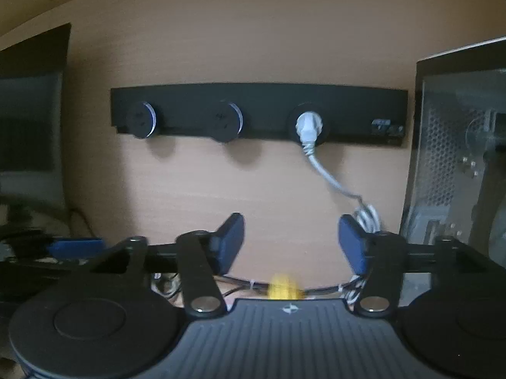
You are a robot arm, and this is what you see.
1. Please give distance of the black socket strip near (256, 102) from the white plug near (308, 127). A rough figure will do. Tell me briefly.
distance from the black socket strip near (256, 102) to the white plug near (308, 127) is roughly 10cm
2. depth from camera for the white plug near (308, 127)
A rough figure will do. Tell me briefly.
From where the picture was taken, the white plug near (308, 127) is about 35cm away.
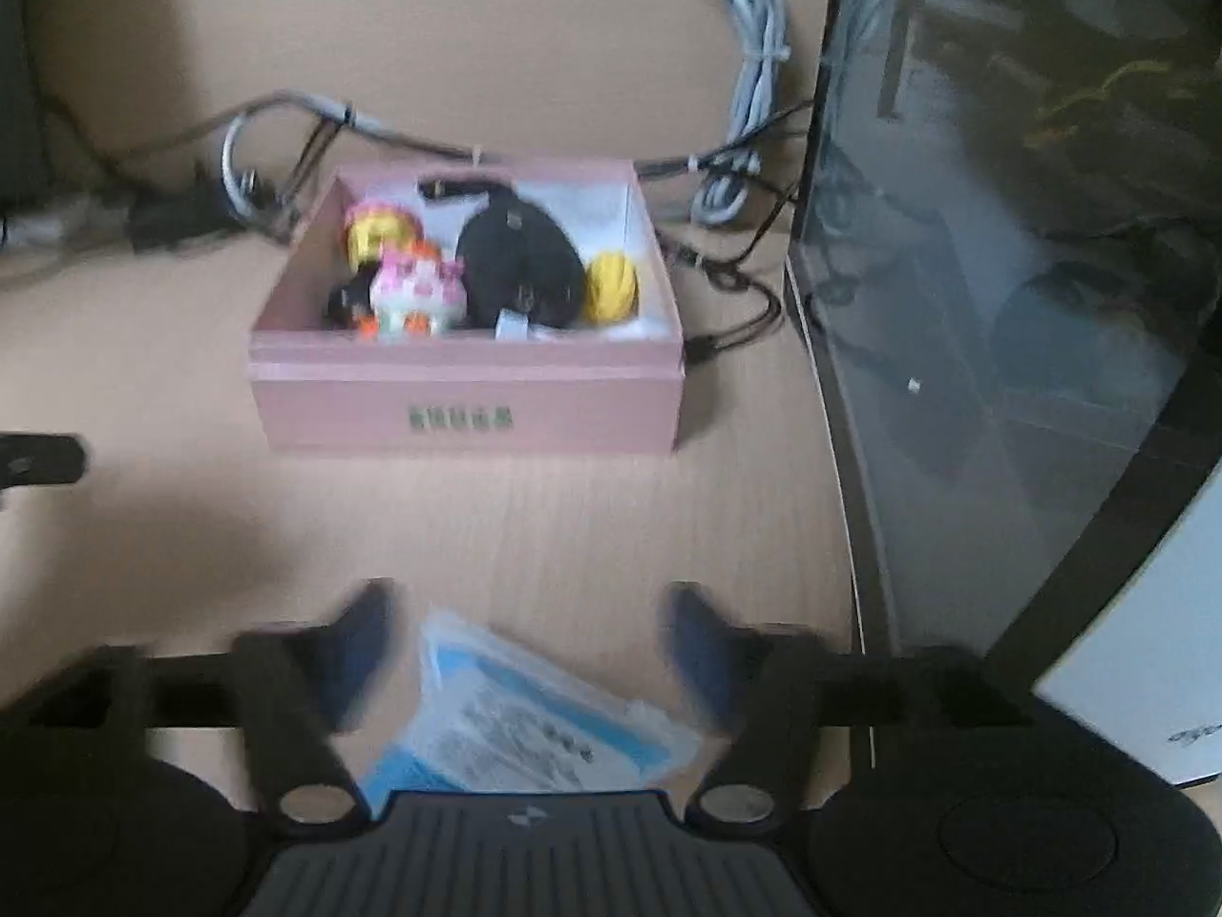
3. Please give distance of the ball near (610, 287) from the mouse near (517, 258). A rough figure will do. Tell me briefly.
distance from the ball near (610, 287) to the mouse near (517, 258) is roughly 6cm
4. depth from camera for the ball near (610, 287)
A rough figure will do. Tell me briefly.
From where the picture was taken, the ball near (610, 287) is about 39cm away.
